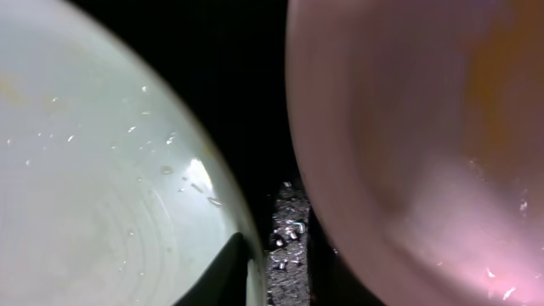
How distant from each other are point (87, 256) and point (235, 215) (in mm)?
57

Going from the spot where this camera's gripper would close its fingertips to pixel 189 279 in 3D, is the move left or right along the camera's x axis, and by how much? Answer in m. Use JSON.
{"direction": "left", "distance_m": 0.028}

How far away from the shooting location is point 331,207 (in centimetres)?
8.1

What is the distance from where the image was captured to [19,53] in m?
0.078

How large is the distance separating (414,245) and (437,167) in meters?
0.024

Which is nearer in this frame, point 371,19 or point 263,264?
point 371,19

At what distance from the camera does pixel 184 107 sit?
0.258 feet

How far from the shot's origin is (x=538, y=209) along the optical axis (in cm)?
7.3

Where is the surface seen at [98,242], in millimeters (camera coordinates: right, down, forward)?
(-60, 32, 95)

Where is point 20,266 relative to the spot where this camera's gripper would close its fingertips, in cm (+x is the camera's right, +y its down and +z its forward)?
(-9.1, 0.7, 0.5)

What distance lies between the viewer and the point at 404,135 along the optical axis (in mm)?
74

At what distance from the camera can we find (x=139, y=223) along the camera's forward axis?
92mm

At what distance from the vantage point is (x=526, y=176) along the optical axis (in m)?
0.072

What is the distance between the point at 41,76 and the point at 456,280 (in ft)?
0.444

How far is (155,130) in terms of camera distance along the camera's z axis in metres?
0.081

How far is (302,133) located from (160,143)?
1.67 inches

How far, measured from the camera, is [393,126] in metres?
0.074

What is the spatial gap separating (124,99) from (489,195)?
0.348ft

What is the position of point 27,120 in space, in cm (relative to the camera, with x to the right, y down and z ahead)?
(-7.4, -1.0, 8.4)

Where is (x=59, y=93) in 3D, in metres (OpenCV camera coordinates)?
(-0.062, -0.017, 0.080)

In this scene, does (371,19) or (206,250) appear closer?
(371,19)

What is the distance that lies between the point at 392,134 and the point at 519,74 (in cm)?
3.1

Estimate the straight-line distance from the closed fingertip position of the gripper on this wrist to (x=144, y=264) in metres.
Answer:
0.044
